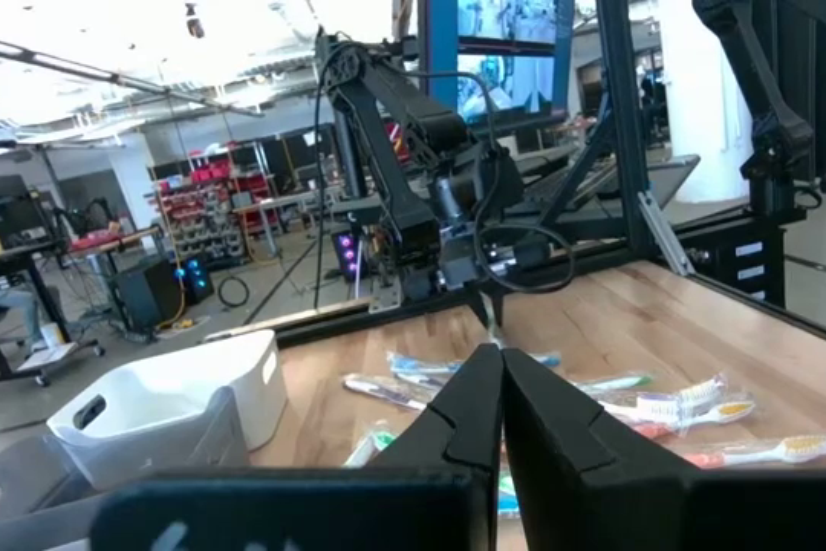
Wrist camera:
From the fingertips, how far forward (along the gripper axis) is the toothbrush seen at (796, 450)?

16.4 centimeters

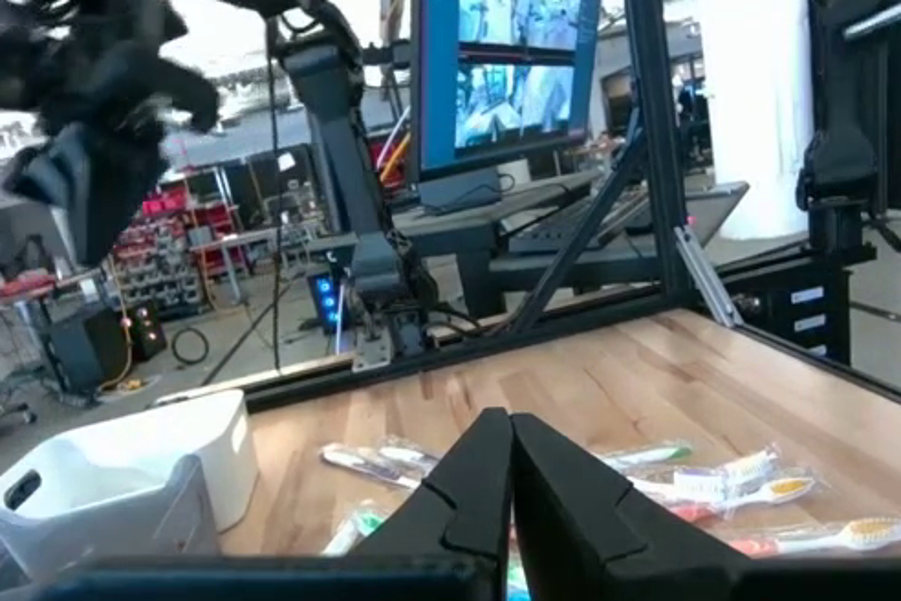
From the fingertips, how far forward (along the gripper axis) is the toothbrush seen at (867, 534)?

16.7 centimeters

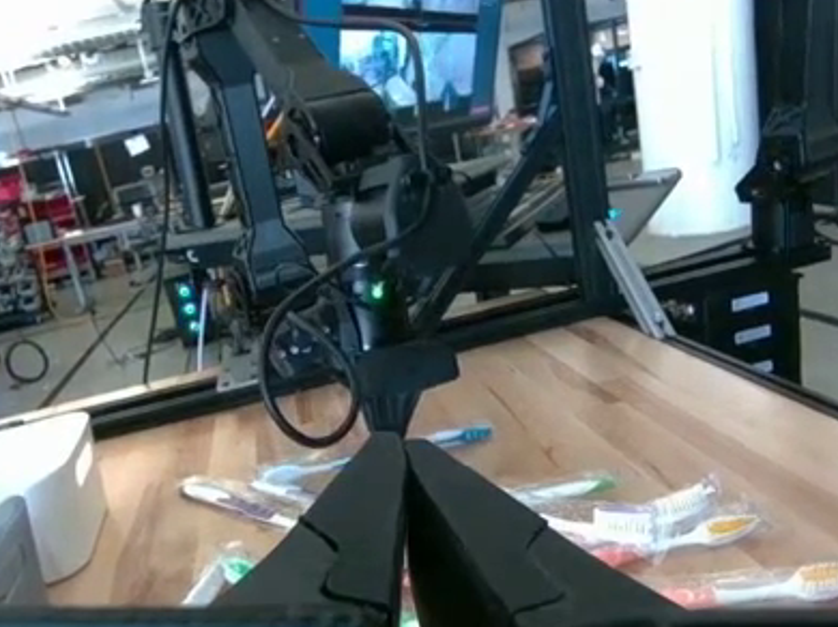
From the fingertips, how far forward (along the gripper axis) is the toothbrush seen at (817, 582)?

16.5 centimeters

